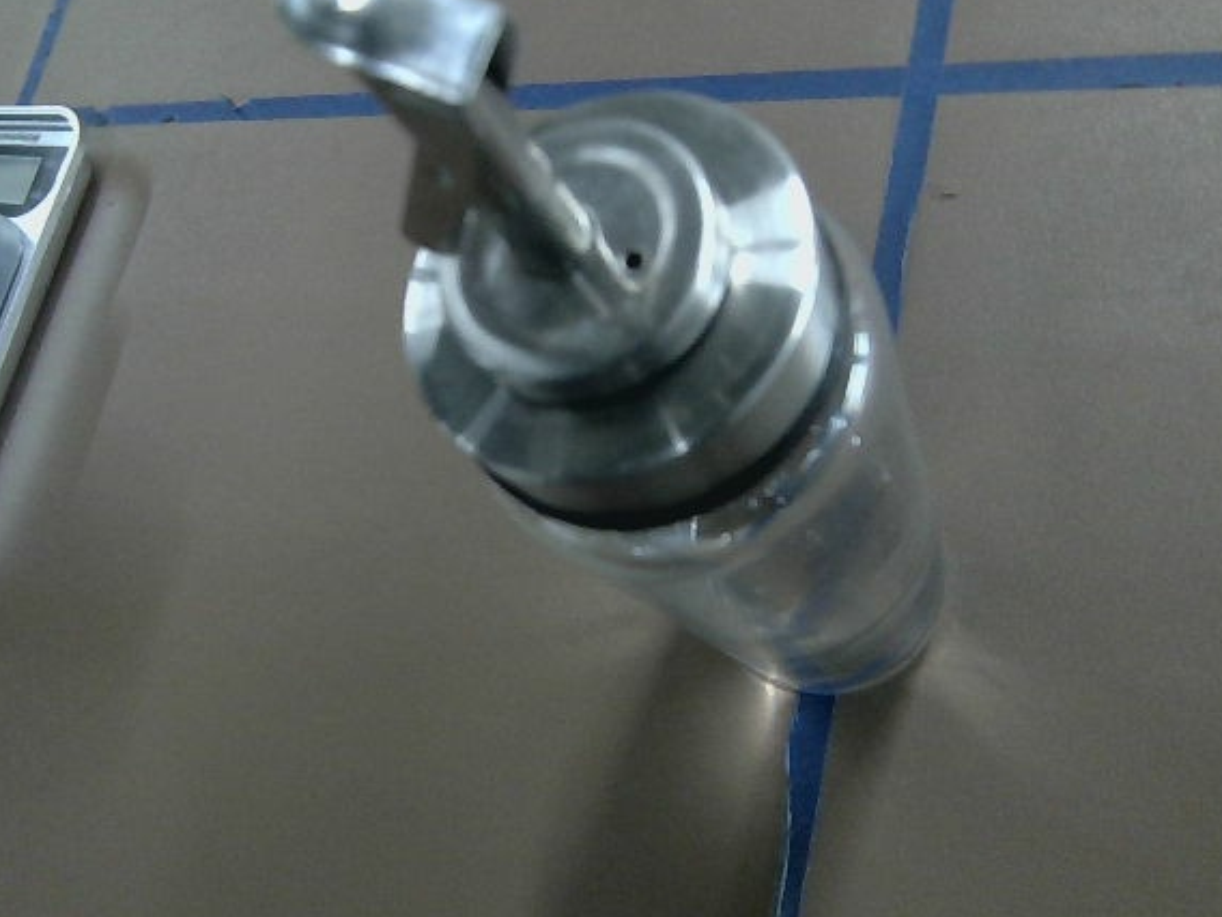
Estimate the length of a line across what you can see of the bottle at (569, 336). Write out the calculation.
Physical size ≈ 5.0 cm
Edge pixels: (445, 426), (797, 171)
Size in pixels = √((797 - 445)² + (426 - 171)²) = 435 px
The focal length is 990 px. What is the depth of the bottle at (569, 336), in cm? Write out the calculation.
Depth = focal length · physical size / size in pixels = 990 · 5.0 / 435 = 11.4 cm
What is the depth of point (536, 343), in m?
0.11
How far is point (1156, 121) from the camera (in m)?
0.26
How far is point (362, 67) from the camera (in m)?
0.08
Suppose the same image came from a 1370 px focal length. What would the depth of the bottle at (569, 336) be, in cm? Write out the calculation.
Depth = focal length · physical size / size in pixels = 1370 · 5.0 / 435 = 15.7 cm
